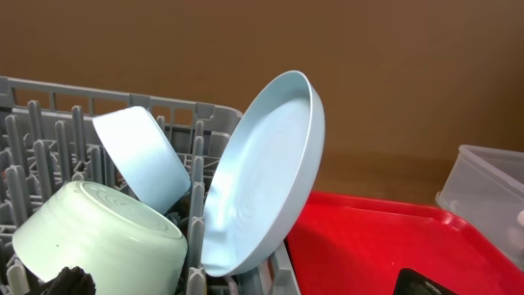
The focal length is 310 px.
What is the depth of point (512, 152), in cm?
52.2
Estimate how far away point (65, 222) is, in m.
0.18
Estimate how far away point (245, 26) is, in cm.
53.1
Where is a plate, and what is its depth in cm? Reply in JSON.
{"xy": [270, 160], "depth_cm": 29.9}
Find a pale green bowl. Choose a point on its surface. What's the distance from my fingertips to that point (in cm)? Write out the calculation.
Where the fingertips would meet: at (240, 285), depth ≈ 9.5 cm
Pale green bowl: at (92, 230), depth ≈ 18.0 cm
Ahead = object depth − fingertip depth = 18.0 − 9.5 = 8.5 cm
Right of the fingertips ≈ -8.7 cm
Down from the fingertips ≈ -0.1 cm
Total distance = √(ahead² + right² + down²) = √(8.5² + (-8.7)² + (-0.1)²) = 12.2 cm
